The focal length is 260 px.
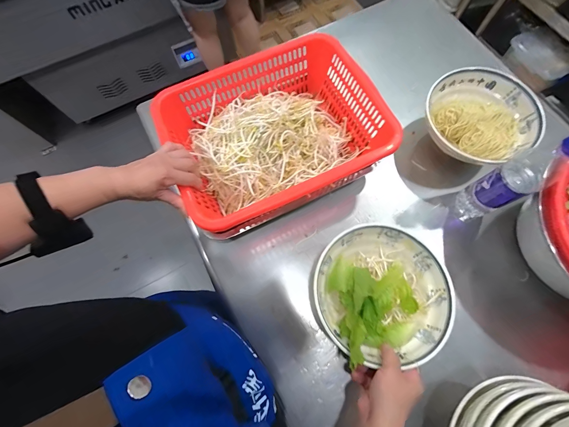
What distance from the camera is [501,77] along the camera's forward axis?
0.550 meters

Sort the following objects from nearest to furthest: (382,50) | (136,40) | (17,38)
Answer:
1. (382,50)
2. (17,38)
3. (136,40)

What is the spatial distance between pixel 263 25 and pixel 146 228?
1.806 meters

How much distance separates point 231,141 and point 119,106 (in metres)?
1.494

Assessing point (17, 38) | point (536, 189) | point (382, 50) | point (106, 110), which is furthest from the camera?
point (106, 110)

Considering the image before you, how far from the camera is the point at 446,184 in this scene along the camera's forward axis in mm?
591

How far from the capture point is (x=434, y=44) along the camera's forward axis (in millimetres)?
650

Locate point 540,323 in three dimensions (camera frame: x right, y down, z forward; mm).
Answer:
(481, 205, 492)

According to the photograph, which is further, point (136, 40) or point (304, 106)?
point (136, 40)

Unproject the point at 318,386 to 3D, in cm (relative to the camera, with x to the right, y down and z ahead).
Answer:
(5.7, 29.3, 44.6)

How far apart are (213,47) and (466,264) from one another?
144.6cm

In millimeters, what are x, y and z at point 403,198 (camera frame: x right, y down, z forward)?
(260, -33, 575)

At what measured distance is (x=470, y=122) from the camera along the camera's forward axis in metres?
0.534

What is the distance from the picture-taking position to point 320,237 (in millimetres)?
523

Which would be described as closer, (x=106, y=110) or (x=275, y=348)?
(x=275, y=348)

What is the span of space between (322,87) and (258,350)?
561mm

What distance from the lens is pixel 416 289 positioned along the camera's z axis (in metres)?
0.447

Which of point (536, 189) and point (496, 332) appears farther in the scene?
point (496, 332)

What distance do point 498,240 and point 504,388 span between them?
0.295 m

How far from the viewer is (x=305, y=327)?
0.471 meters

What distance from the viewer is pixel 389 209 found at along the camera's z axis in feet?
1.838

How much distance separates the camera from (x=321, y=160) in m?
0.526

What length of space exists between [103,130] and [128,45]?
61.3cm
